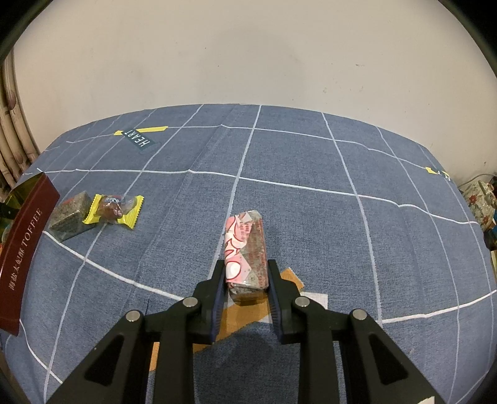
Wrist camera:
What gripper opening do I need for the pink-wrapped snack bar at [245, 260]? Around 2.3 centimeters
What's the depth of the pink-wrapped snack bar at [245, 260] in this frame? Around 10.3 centimeters
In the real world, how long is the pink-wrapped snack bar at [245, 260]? Around 5.6 centimeters
